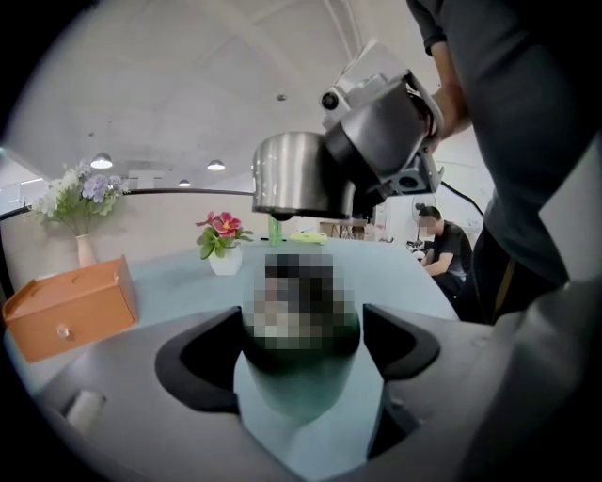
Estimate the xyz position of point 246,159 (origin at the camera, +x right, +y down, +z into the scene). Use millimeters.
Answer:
(-1863, -2759, 4327)

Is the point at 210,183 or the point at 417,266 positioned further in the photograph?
the point at 210,183

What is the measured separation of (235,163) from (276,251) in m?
5.293

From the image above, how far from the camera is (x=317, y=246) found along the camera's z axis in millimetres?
588

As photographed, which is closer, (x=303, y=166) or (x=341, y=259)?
(x=303, y=166)

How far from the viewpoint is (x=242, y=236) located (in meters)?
0.306

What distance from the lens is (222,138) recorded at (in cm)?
354.8

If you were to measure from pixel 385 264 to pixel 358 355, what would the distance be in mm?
319

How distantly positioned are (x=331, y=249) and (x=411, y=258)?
29.3cm

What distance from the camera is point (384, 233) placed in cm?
346.1

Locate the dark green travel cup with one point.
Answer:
[302,369]

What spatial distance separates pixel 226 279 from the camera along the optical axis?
0.294 meters

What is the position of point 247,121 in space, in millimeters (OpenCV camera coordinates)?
(-1456, -3226, 3086)

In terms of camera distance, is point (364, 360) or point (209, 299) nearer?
point (364, 360)

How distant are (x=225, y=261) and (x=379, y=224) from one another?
417.6 cm

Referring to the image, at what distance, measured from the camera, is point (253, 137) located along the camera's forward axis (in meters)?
3.797

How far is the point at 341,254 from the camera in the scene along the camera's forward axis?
476 mm

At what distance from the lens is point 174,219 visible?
1.483 feet
